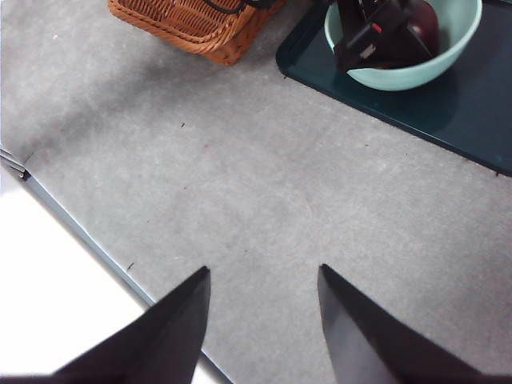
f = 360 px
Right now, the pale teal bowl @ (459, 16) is 297 mm from the gripper tips.
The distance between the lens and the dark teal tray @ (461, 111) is 307 mm.
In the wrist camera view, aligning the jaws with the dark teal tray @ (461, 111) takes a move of 168 mm right and 24 mm up.
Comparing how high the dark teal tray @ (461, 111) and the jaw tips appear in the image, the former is higher.
